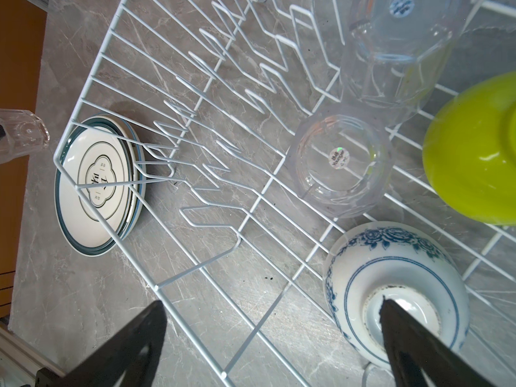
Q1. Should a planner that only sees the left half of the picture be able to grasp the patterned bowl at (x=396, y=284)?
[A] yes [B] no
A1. B

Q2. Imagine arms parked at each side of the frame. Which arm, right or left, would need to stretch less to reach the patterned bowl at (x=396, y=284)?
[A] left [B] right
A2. B

